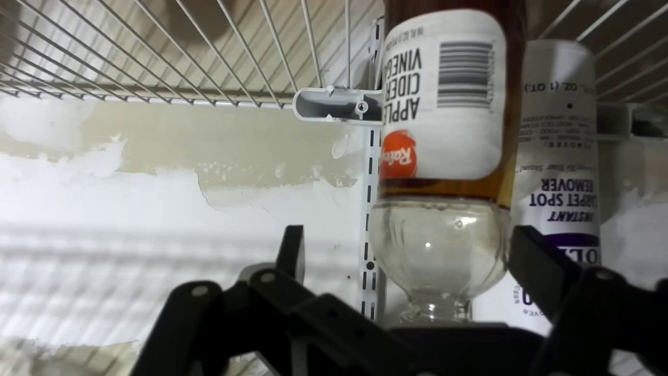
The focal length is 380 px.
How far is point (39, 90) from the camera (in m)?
0.413
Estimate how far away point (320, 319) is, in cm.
8.9
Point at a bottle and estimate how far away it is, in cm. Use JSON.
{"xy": [453, 53], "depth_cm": 14.2}
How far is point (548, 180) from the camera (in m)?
0.226
